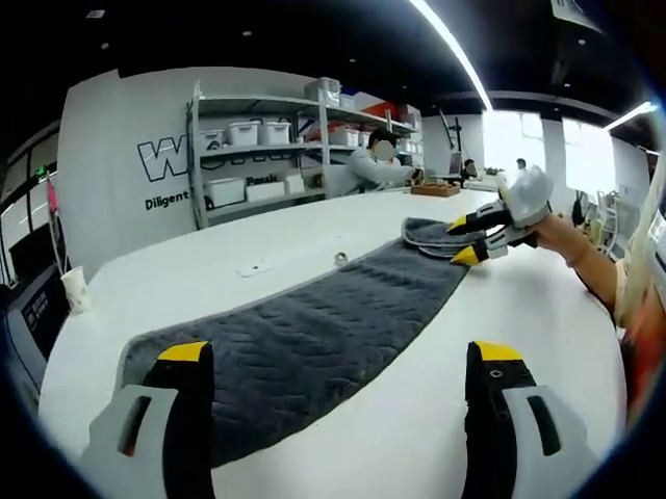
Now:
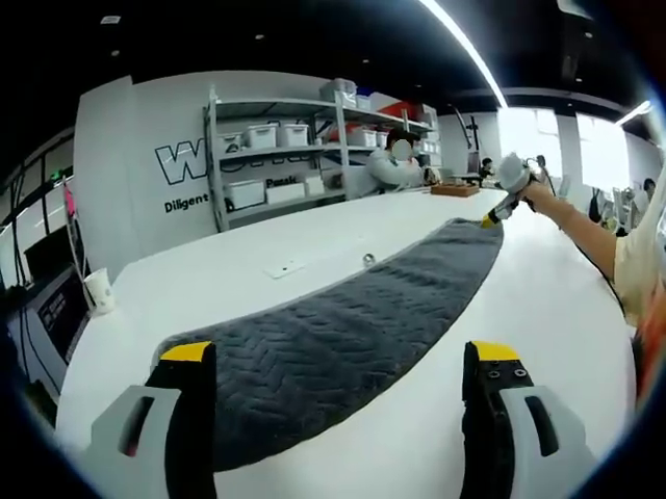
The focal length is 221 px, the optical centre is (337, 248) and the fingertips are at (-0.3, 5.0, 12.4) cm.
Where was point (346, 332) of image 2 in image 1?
[310, 334]
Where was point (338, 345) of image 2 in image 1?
[302, 348]
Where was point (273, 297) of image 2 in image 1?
[240, 297]
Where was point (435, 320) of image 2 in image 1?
[406, 323]
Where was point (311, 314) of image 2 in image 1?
[277, 314]
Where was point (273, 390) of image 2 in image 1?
[232, 395]
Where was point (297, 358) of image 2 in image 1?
[259, 361]
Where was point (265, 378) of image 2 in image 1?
[225, 382]
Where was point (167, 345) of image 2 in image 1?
[135, 344]
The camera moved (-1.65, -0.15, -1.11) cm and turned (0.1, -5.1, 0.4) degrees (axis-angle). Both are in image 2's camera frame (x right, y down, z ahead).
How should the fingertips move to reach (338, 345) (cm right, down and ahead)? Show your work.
Match in image 1: (302, 348)
Lens distortion: too large to triangulate
Estimated depth: about 19.7 cm
Right of the camera: about 0.2 cm
Down from the camera: about 9.3 cm
Offset = (right, down, depth) - fingertips = (0.2, 9.3, 19.7) - (-0.3, 5.0, 12.4) = (0.5, 4.3, 7.3) cm
Between the fingers? no
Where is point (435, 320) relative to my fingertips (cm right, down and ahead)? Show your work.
Match in image 1: (406, 323)
Lens distortion: too large to triangulate
Estimated depth: about 21.4 cm
Right of the camera: about 10.7 cm
Down from the camera: about 7.8 cm
Offset = (right, down, depth) - fingertips = (10.7, 7.8, 21.4) - (-0.3, 5.0, 12.4) = (11.0, 2.8, 9.0) cm
Between the fingers? no
